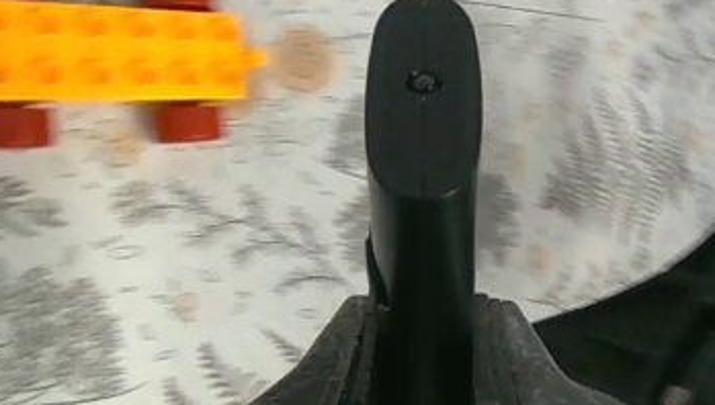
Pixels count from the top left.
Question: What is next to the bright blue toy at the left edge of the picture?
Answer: The toy at the left edge isn't blue; it is yellow-orange with dark red parts, and it lies on the patterned surface.

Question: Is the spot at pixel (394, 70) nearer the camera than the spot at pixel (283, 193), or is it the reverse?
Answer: spot at pixel (394, 70)

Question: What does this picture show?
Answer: A long black object with a rounded end is between grey gripper fingers above a pale surface with a grey plant pattern, with a yellow-orange studded toy with red parts at the upper left.

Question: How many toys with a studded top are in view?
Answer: There is one toy with a studded top.

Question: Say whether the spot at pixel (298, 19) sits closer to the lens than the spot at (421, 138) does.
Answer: no

